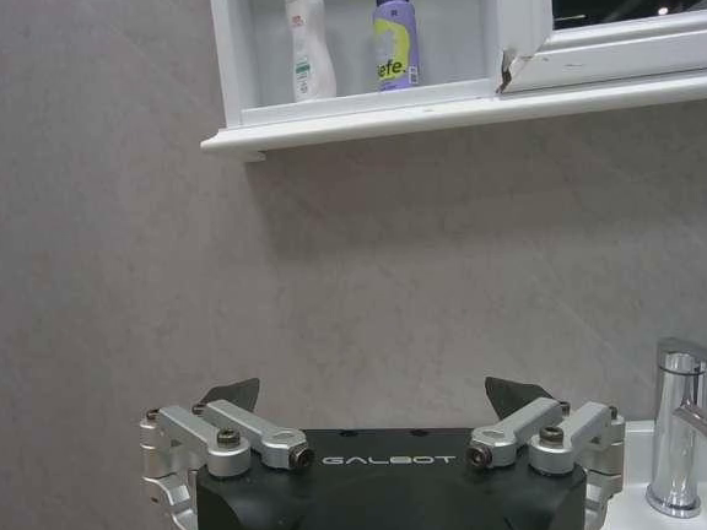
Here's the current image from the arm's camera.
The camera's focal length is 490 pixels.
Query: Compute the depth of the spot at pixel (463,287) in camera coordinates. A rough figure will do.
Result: Somewhere near 23 in.
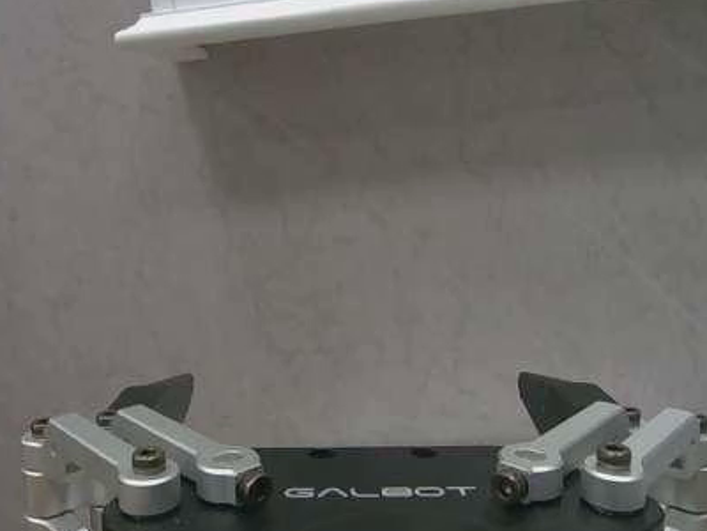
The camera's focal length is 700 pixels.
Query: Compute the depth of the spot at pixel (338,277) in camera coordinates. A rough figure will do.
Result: Somewhere near 24 in.
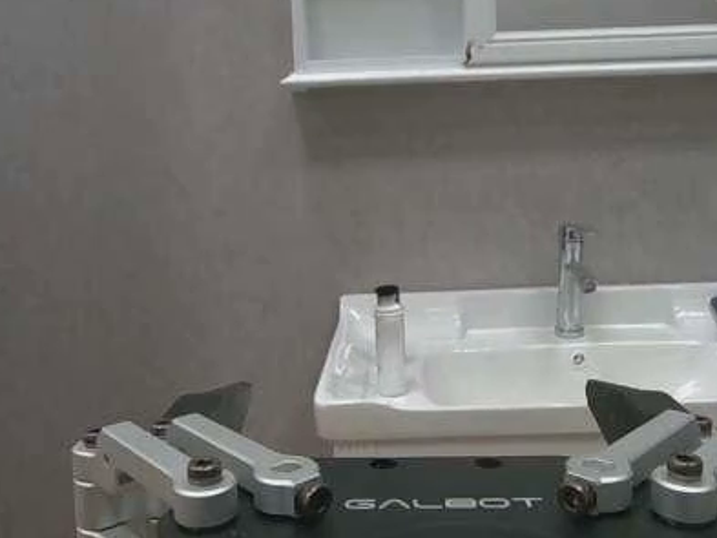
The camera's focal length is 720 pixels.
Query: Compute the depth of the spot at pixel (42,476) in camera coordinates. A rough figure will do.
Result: Somewhere near 55 in.
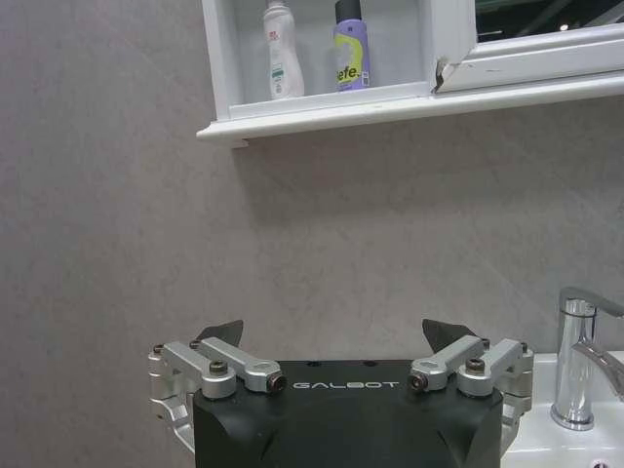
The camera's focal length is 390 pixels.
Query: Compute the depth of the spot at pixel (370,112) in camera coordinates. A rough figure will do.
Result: Somewhere near 18 in.
